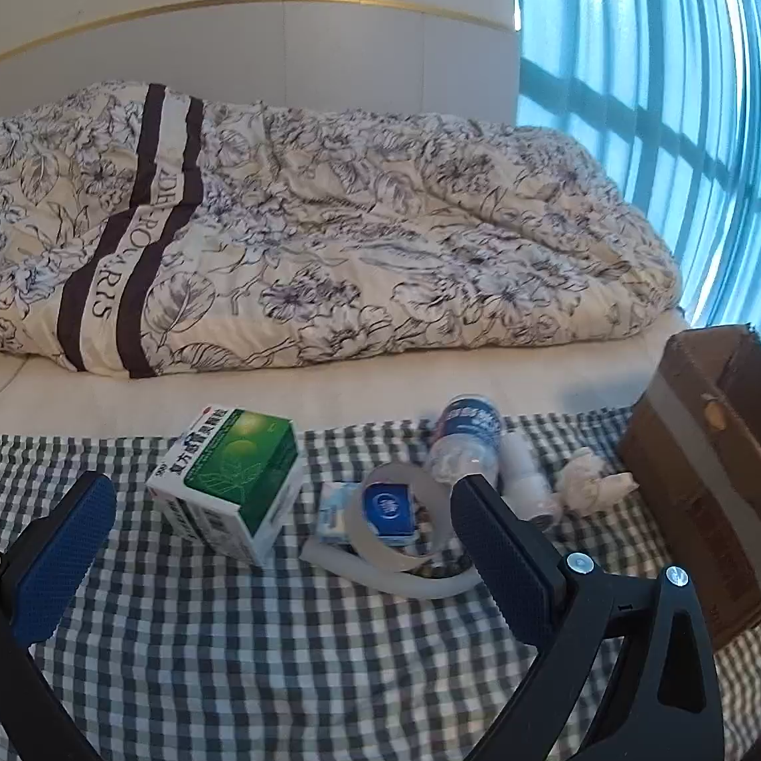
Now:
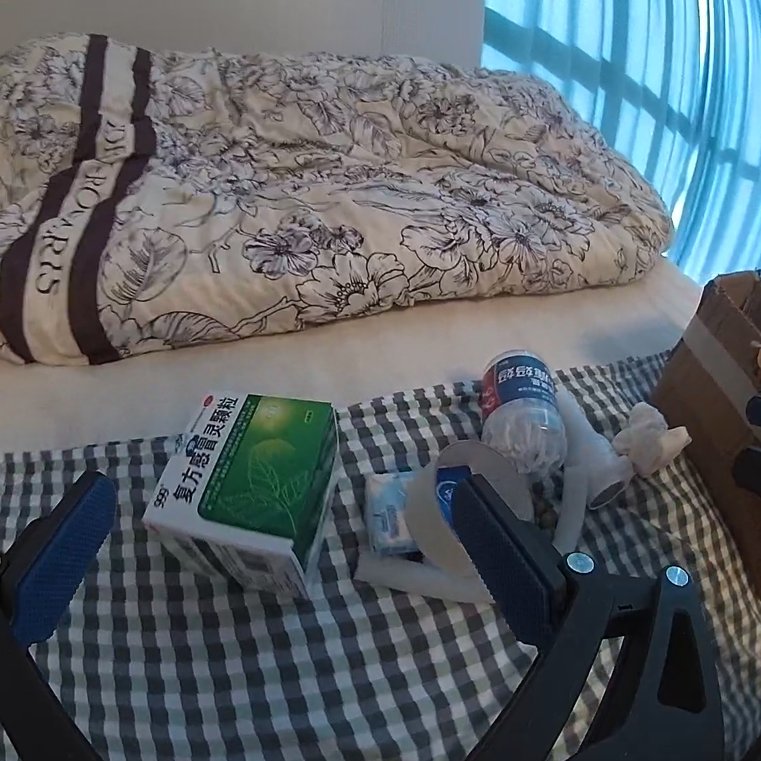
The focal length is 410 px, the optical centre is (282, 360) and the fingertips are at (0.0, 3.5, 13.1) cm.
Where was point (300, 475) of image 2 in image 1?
[255, 465]
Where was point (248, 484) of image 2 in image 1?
[219, 467]
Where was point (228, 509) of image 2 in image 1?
[203, 482]
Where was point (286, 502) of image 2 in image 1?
[242, 481]
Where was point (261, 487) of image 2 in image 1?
[228, 470]
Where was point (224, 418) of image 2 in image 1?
[214, 423]
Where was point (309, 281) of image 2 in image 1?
[309, 327]
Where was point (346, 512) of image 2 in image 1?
[303, 508]
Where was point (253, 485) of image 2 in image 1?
[223, 468]
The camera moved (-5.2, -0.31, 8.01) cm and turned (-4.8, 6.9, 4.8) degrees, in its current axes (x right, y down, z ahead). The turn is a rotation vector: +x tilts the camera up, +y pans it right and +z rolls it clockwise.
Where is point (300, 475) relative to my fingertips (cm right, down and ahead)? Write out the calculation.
Match in image 1: (255, 465)
Lens distortion: small
Without the rotation = (255, 465) rotated by (4.8, -6.9, -4.8) degrees = (213, 434)
Disparity in x = 213 − 300 = -87 px
Pixels from centre = 213 − 282 = -69 px
Depth = (focal length × move right − pixels from centre × move ahead) ÷ disparity = (410 × (-5.2) − (-69) × 8.01) ÷ (-87) = (-2132 − (-552.69)) ÷ (-87) = -1579.31 ÷ (-87) = 18.2 cm
Right of the camera ≈ 0.8 cm
Down from the camera ≈ 5.3 cm
From the fingertips = (right, down, depth) − fingertips = (0.8, 5.3, 18.2) − (0.0, 3.5, 13.1) = (0.8, 1.8, 5.1) cm
Is that point where the fingertips would close? no
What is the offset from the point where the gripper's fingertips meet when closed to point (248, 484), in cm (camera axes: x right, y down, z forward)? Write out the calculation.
Match in image 1: (219, 467)
Lens distortion: small
Without the rotation = (219, 467) rotated by (4.8, -6.9, -4.8) degrees = (177, 440)
Disparity in x = 177 − 248 = -71 px
Pixels from centre = 177 − 282 = -105 px
Depth = (focal length × move right − pixels from centre × move ahead) ÷ disparity = (410 × (-5.2) − (-105) × 8.01) ÷ (-71) = (-2132 − (-841.05)) ÷ (-71) = -1290.95 ÷ (-71) = 18.2 cm
Right of the camera ≈ -1.6 cm
Down from the camera ≈ 5.7 cm
From the fingertips = (right, down, depth) − fingertips = (-1.6, 5.7, 18.2) − (0.0, 3.5, 13.1) = (-1.6, 2.2, 5.1) cm
Is that point where the fingertips would close? no
